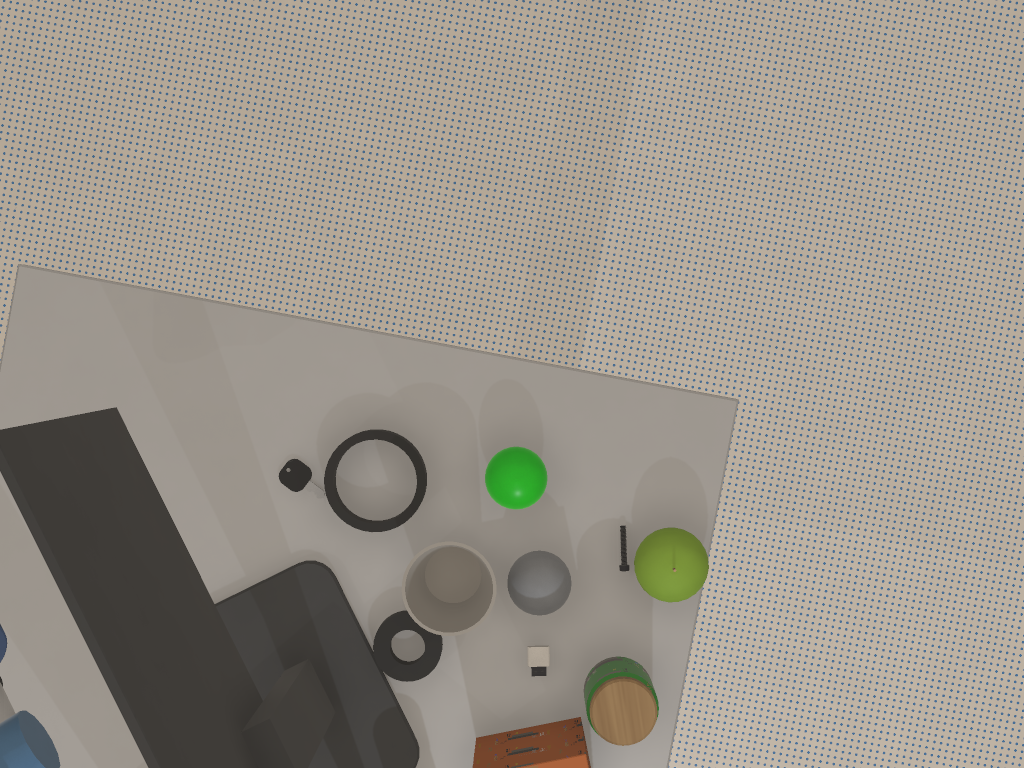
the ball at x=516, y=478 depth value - 5.6 ft
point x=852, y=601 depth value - 8.6 ft
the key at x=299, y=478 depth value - 5.8 ft
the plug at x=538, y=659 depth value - 5.8 ft
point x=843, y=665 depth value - 8.6 ft
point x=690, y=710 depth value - 8.6 ft
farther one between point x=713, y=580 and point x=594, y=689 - Point x=713, y=580
